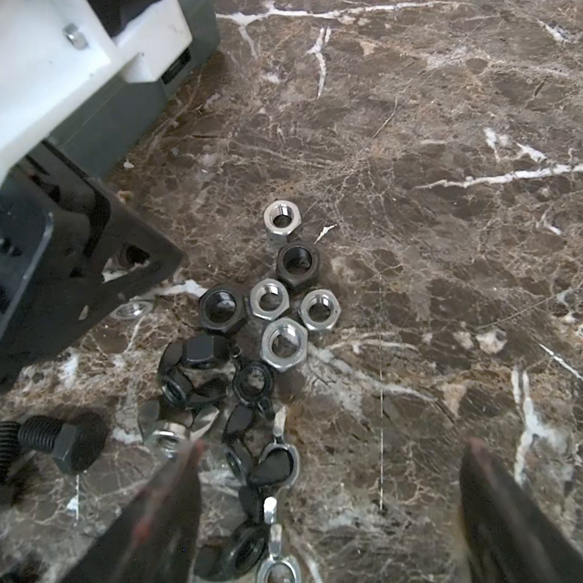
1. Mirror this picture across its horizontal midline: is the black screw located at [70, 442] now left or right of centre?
Left
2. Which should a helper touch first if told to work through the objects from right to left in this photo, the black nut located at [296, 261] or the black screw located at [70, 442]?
The black nut
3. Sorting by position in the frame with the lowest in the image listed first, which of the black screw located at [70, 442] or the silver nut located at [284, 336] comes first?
The black screw
